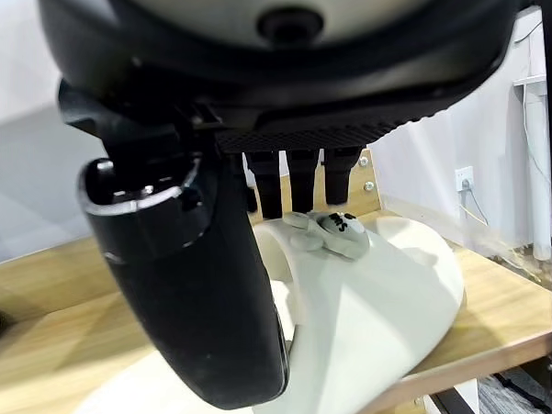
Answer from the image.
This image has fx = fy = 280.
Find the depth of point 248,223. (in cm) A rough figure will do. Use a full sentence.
Looking through the camera, point 248,223 is about 7 cm away.
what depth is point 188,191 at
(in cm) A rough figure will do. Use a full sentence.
Relative to the camera, point 188,191 sits at a depth of 5 cm.
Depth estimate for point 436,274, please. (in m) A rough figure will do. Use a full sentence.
From where the picture was taken, point 436,274 is about 0.14 m away.
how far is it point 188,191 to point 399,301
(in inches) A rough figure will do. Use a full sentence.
The real-world distance between point 188,191 and point 399,301 is approximately 4 in.
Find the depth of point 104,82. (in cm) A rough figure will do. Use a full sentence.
The z-distance from the camera to point 104,82 is 5 cm.
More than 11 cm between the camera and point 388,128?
No.
